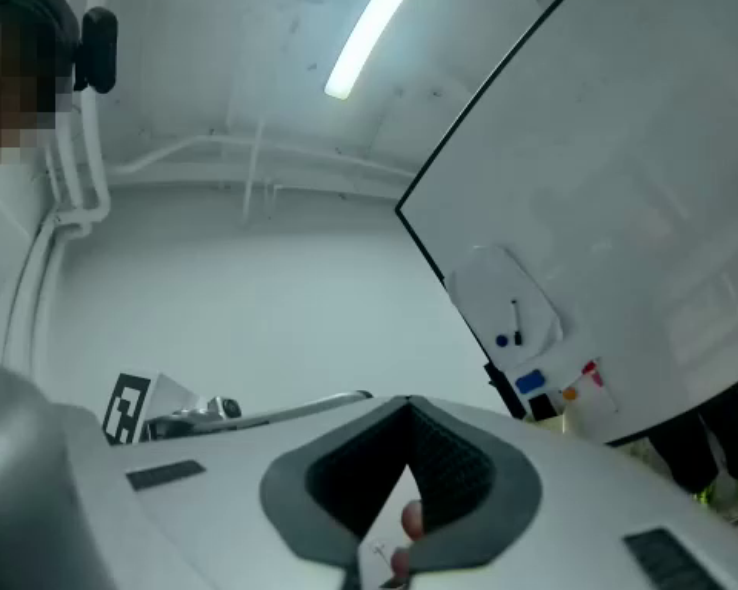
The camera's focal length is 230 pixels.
Along the viewing direction, how far away is the point at (397, 92)? (in m) No need to be exact. Answer in JSON.
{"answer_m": 1.9}

How long would a straight line from the blue block at (529, 384) to the point at (545, 292) be? (in m) No need to be exact. Answer in JSON.
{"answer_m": 0.2}

Need to know if the blue block at (529, 384) is further from the camera than the point at (377, 280). Answer in JSON.
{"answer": false}

Could you tell me how far apart the point at (442, 331) and the point at (397, 92) really are? (in m) No need to be exact. Answer in JSON.
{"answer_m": 2.5}

